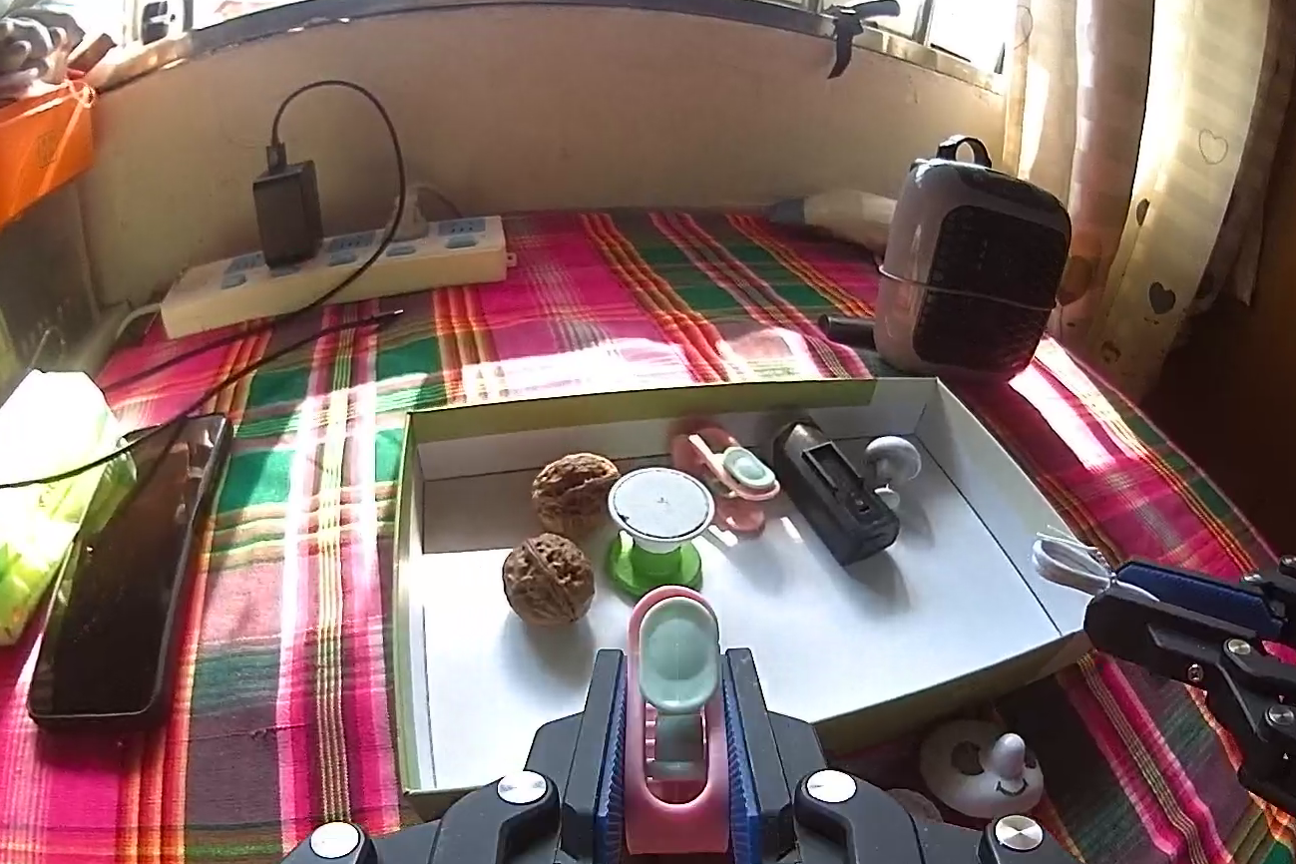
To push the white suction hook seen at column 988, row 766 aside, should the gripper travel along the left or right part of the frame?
right
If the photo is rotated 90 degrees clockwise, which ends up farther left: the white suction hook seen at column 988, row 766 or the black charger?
the white suction hook
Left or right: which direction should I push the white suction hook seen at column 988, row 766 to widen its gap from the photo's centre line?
right
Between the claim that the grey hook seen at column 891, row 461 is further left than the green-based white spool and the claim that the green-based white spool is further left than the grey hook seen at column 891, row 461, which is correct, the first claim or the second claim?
the second claim
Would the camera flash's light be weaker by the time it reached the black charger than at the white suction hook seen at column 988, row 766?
yes
